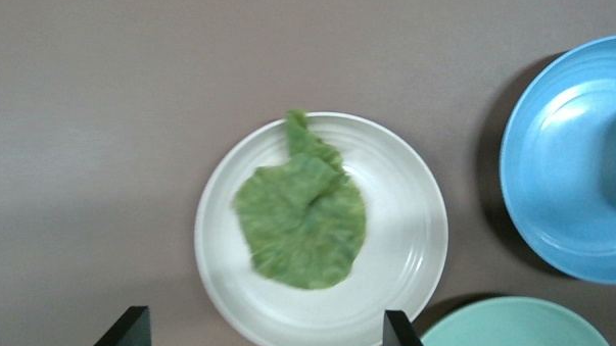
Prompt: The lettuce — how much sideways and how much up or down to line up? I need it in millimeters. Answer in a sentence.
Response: Go 19 mm right and 9 mm up.

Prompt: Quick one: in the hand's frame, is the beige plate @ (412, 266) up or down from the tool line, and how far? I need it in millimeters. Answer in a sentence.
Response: Move 24 mm down.

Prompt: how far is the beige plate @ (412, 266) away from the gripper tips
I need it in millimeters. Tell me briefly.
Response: roughly 193 mm

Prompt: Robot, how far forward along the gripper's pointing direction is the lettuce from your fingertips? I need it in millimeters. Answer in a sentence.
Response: I'd say 157 mm.

